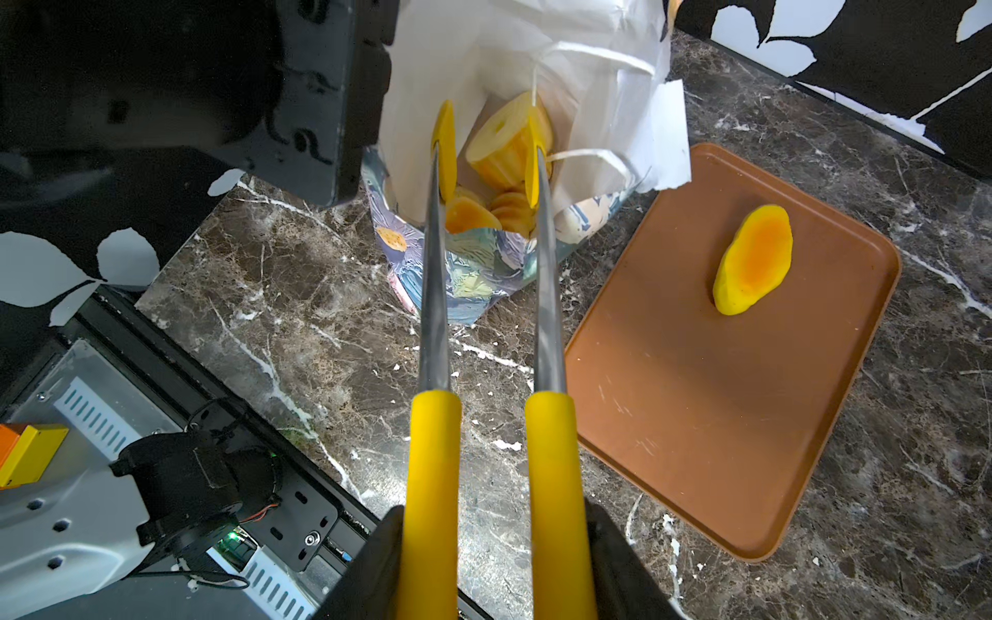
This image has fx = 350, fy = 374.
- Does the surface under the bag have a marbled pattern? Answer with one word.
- Yes
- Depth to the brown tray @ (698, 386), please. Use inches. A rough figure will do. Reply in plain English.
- About 15 inches from the camera.
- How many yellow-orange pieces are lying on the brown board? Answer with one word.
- One
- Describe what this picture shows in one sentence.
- A gripper with two yellow-tipped metal fingers reaches into an open paper bag holding yellow-orange items, next to a brown board with one yellow-orange piece on it, all on a dark marbled surface.
